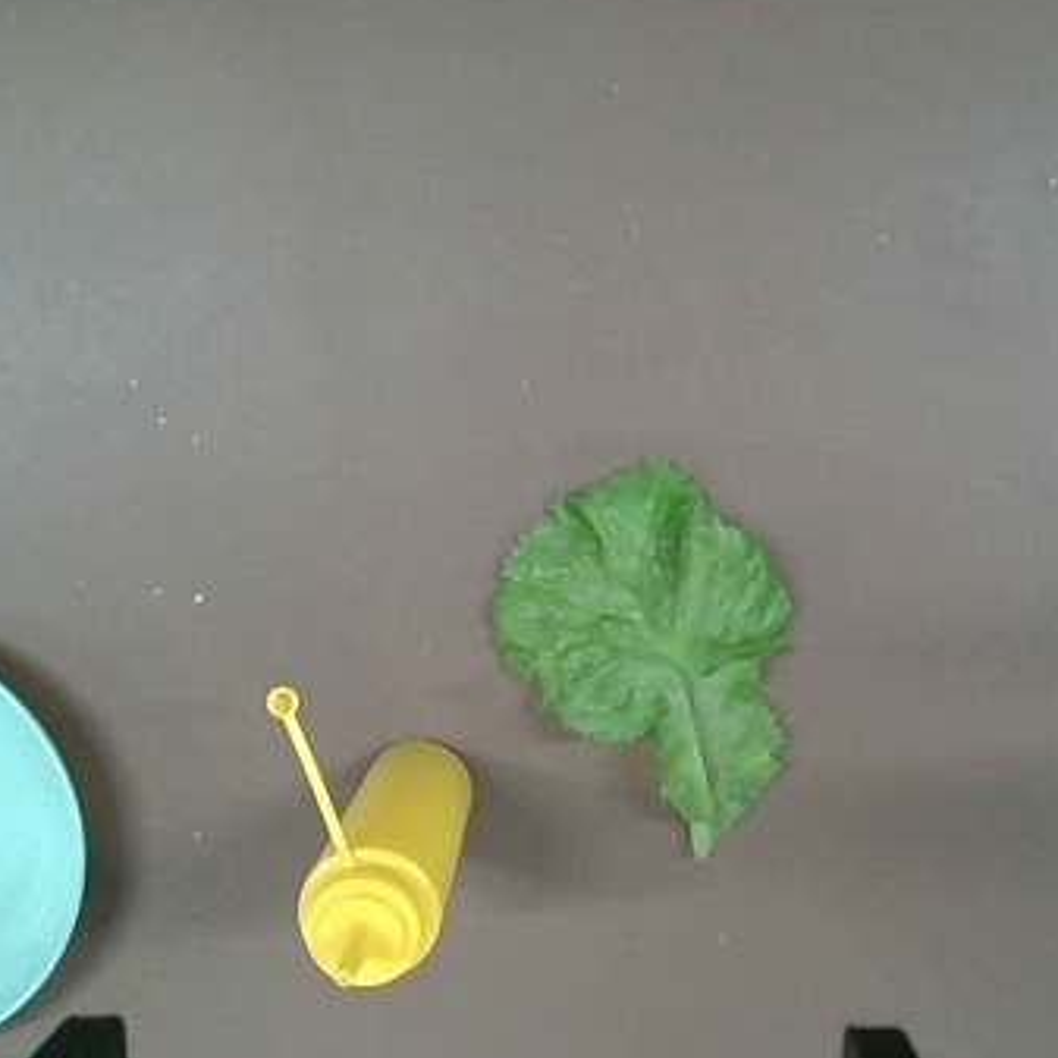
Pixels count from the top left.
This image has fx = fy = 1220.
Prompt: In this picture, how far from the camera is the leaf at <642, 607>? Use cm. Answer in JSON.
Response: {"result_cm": 52.0}

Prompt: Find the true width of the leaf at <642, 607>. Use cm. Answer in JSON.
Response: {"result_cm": 14.3}

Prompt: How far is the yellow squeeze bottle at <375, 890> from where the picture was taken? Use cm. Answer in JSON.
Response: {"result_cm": 39.4}

